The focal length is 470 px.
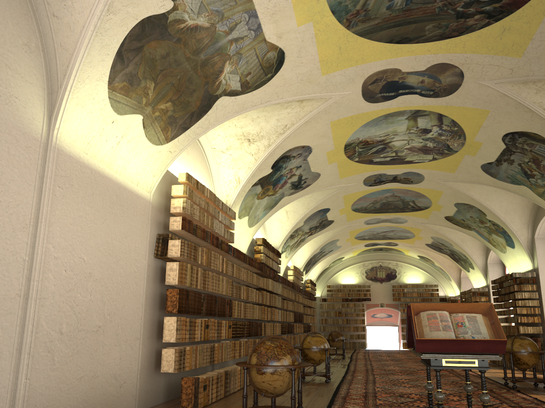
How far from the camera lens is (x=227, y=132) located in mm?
12718

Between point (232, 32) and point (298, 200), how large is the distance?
1221cm

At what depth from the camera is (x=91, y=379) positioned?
23.8ft

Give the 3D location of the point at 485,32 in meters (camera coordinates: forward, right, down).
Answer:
(9.51, 4.30, -3.65)

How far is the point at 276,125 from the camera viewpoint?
12.7m

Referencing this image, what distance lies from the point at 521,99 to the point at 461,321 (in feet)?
23.0

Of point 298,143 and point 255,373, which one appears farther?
point 298,143

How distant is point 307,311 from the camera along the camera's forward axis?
99.2 ft

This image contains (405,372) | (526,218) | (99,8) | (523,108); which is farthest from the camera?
(526,218)

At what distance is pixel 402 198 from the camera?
22.1 metres

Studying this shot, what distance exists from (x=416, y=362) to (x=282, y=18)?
60.4 ft

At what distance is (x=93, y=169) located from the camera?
7549 millimetres

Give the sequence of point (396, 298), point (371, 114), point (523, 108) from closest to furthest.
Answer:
1. point (523, 108)
2. point (371, 114)
3. point (396, 298)

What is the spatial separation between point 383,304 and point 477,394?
1024 inches

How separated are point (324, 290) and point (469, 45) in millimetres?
29798

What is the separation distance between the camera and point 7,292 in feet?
18.9

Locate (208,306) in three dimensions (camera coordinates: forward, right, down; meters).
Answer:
(11.10, -1.51, 2.19)

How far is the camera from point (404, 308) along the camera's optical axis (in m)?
35.8

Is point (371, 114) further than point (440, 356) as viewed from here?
Yes

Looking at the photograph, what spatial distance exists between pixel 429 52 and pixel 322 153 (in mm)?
5471

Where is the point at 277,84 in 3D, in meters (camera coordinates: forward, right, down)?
(10.46, 0.10, -2.87)

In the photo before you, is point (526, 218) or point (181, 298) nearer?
point (181, 298)

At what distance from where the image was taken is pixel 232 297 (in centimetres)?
1352
